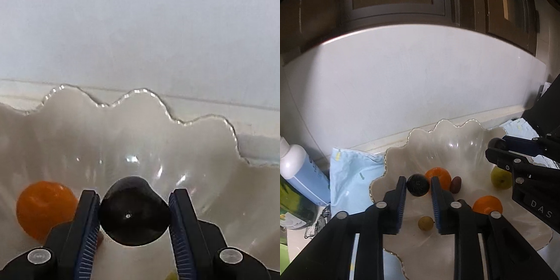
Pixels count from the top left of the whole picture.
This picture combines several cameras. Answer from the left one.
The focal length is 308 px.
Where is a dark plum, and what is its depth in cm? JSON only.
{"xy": [133, 217], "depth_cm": 10.9}
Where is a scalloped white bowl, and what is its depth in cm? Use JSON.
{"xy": [259, 171], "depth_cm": 19.3}
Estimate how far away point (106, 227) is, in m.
0.12
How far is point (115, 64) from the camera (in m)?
0.24
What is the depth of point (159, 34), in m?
0.22
